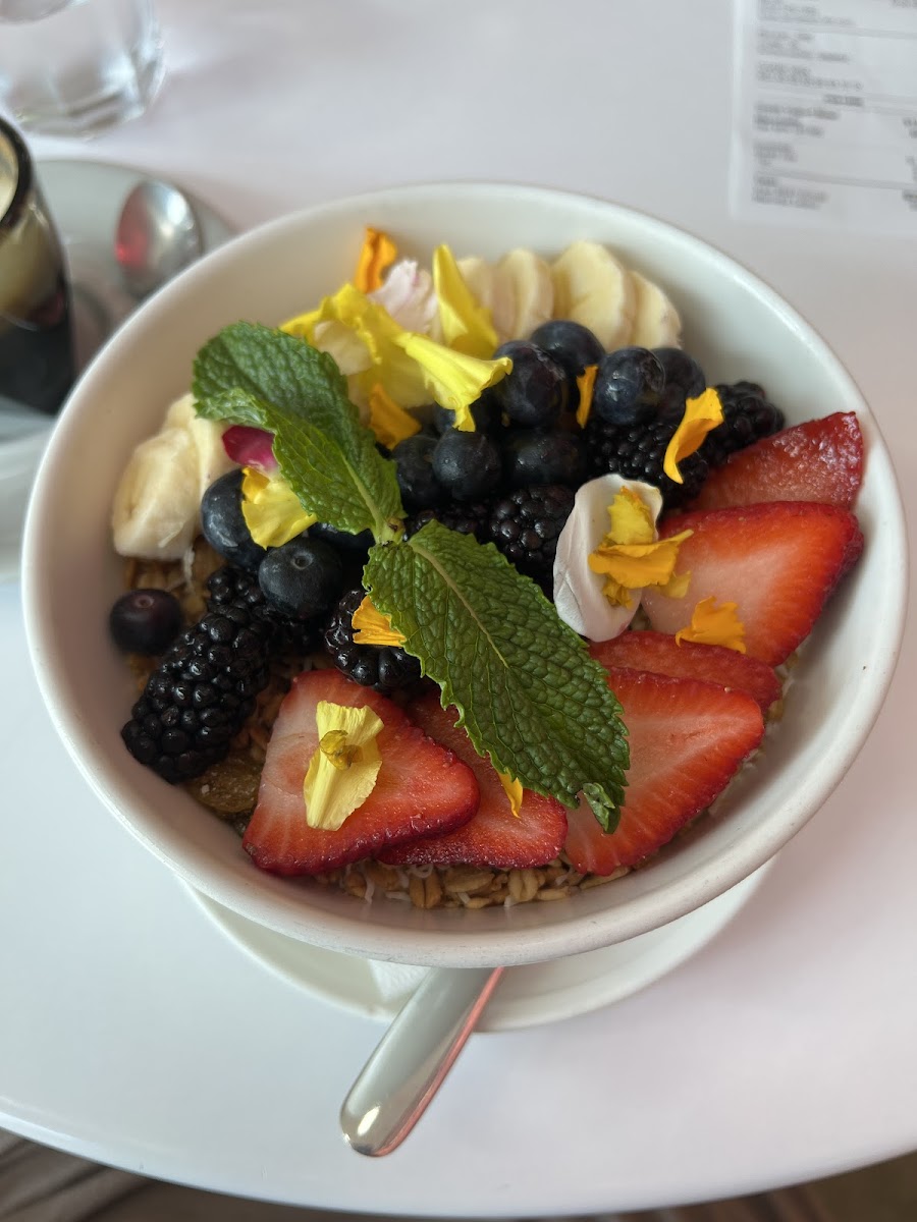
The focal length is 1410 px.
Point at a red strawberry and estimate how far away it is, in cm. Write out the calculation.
Pixel: (386, 809)
Endpoints: (259, 799), (467, 768)
Size in the image = sqrt((467 - 259)^2 + (799 - 768)^2) = 210 px
True size ≈ 4.1 cm
Depth = focal length * true size / size in the image = 1410 * 4.1 / 210 = 27.5 cm
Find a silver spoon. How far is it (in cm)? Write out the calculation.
Pixel: (415, 1056)
Endpoints: (354, 1149), (476, 967)
Size in the image = sqrt((476 - 354)^2 + (1149 - 967)^2) = 219 px
True size ≈ 4.2 cm
Depth = focal length * true size / size in the image = 1410 * 4.2 / 219 = 27.0 cm
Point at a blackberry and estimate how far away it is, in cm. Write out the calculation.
Pixel: (207, 679)
Endpoints: (153, 770), (261, 592)
Size in the image = sqrt((261 - 153)^2 + (770 - 592)^2) = 208 px
True size ≈ 4.2 cm
Depth = focal length * true size / size in the image = 1410 * 4.2 / 208 = 28.5 cm
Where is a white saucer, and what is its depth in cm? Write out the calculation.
Pixel: (516, 988)
Endpoints: (243, 948), (751, 894)
Size in the image = sqrt((751 - 243)^2 + (948 - 894)^2) = 511 px
True size ≈ 10.6 cm
Depth = focal length * true size / size in the image = 1410 * 10.6 / 511 = 29.2 cm
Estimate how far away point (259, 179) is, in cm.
39.7
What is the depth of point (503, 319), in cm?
32.1
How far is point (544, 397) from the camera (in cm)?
28.8
